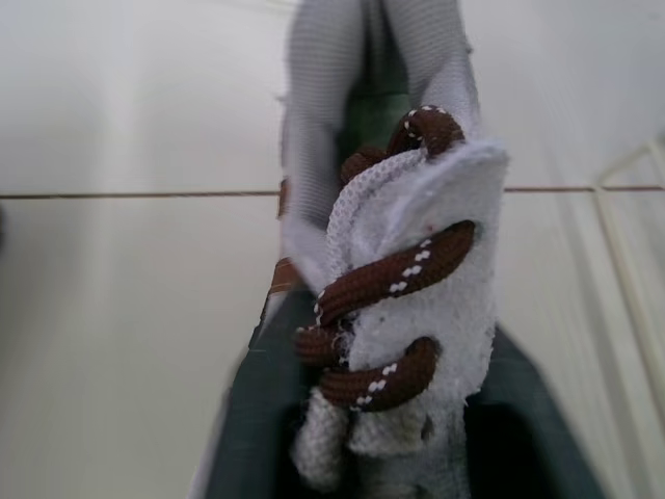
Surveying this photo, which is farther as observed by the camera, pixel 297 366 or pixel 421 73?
pixel 421 73

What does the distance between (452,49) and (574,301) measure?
142 millimetres

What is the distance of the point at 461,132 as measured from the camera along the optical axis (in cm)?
6.1

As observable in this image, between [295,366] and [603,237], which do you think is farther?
[603,237]

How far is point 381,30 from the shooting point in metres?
0.096

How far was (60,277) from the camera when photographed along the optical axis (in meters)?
0.141

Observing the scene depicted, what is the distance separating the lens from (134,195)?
0.157m

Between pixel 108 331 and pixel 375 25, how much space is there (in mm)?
124

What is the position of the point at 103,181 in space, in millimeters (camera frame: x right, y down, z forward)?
(-89, -26, 157)

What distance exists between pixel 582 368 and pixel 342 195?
0.528 ft

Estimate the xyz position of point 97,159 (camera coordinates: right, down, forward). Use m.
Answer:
(-0.093, -0.035, 0.160)

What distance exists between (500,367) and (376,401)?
2.2 cm

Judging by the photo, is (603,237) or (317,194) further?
(603,237)

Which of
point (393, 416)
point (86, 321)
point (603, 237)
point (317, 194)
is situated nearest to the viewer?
point (393, 416)

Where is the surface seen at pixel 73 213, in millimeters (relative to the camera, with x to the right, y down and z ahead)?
(-97, -13, 150)

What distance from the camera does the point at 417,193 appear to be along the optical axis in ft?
0.181

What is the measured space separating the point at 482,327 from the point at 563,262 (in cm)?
15.4

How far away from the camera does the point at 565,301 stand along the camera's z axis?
0.181m

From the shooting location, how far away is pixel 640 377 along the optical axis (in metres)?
0.176

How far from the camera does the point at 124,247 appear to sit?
14.9 cm

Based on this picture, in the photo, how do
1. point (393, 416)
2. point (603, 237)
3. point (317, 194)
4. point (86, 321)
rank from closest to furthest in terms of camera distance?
point (393, 416)
point (317, 194)
point (86, 321)
point (603, 237)

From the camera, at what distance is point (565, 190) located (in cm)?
20.7
